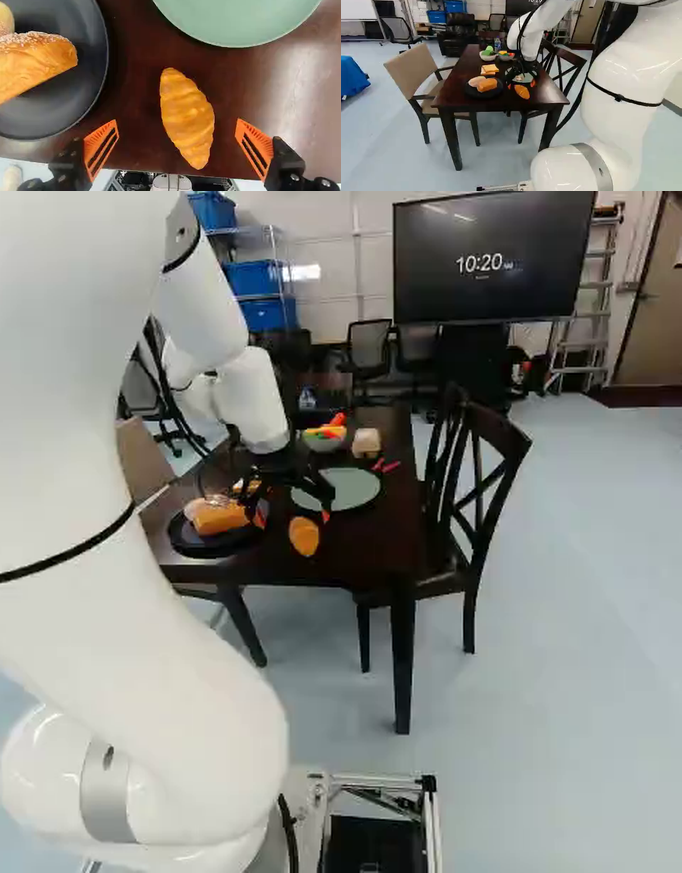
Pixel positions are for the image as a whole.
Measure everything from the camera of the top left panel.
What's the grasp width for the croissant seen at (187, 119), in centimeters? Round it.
7 centimeters.
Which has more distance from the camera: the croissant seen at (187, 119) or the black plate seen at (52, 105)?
The black plate.
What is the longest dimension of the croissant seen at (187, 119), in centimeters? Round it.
12 centimeters.
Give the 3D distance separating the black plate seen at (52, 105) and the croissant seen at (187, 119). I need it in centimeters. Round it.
20 centimeters.
